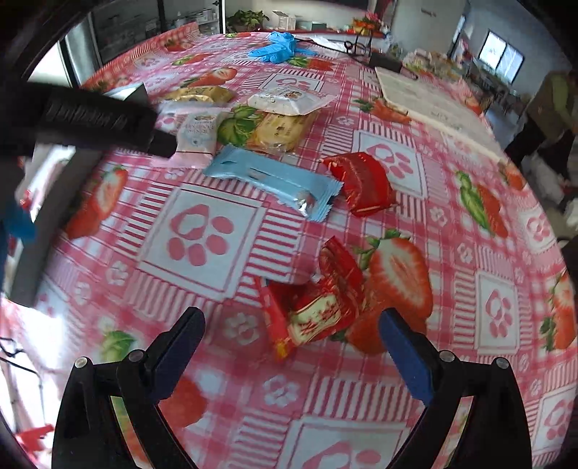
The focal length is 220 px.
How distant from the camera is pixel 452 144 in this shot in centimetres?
22.3

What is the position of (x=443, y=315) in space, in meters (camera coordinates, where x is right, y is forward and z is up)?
(0.107, 0.124, -0.048)

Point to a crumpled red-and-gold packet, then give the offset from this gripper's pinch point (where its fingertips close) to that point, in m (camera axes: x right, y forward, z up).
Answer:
[325, 306], offset (0.014, -0.034, 0.010)

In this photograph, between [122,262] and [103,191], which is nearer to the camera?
[122,262]

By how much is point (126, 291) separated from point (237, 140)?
0.15 m

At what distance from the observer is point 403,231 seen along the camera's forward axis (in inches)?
5.92

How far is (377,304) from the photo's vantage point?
126mm

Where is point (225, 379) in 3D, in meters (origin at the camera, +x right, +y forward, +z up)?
(-0.035, 0.101, -0.071)

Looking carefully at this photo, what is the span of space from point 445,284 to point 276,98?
0.20 metres

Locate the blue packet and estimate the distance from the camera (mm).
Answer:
(274, 180), 143 mm

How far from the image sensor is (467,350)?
0.369 ft

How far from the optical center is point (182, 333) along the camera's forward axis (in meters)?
0.08

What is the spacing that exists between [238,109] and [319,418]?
273mm

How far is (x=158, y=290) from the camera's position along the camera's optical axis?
0.12 meters

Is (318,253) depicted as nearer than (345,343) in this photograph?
No

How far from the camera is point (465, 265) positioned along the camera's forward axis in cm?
14.2

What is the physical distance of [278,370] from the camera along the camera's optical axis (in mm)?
106

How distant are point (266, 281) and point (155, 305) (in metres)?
0.08

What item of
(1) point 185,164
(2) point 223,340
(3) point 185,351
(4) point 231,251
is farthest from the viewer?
(1) point 185,164
